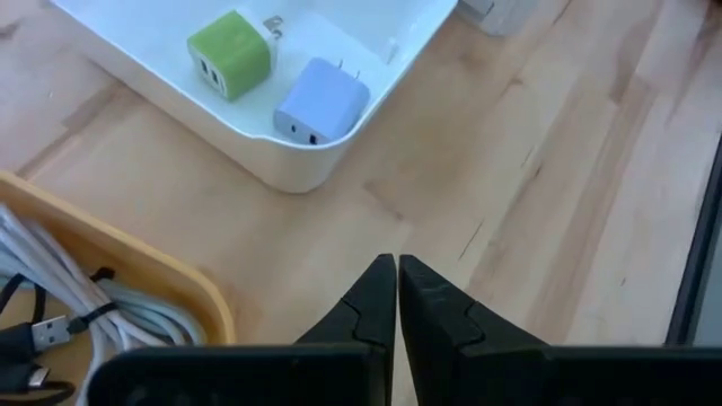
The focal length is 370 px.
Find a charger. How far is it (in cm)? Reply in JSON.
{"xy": [317, 114], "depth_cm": 20.7}
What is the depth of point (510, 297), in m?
0.23
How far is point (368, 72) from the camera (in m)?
0.25
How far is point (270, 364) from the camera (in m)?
0.03
